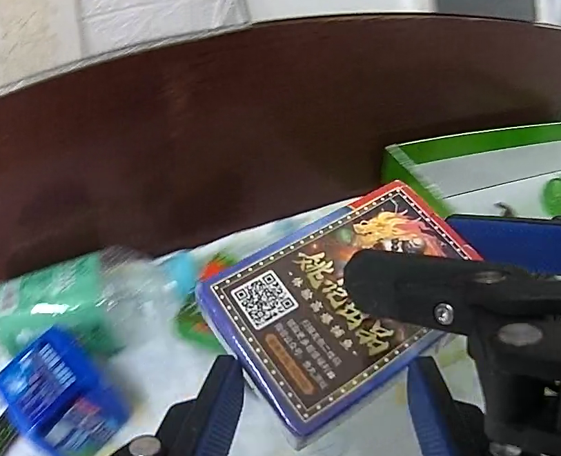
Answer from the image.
Of the two, the blue box at <61, 402> and the brown tabletop at <123, 154>, the farther is the brown tabletop.
The green bottle at <61, 299> is at a depth of 218 mm.
The estimated depth of the point at <214, 166> from the camera is 270 mm.
The camera sees the point at <391, 28> at a depth of 258 mm.
In camera coordinates, the point at <146, 108> has a depth of 229 mm.
From the viewpoint of this photo, the point at <292, 95> is 262 mm away.
Measured point to point, the green bottle at <61, 299> and the brown tabletop at <123, 154> are 91 mm apart.
From the viewpoint of this photo, the point at <121, 388> is 232 mm away.
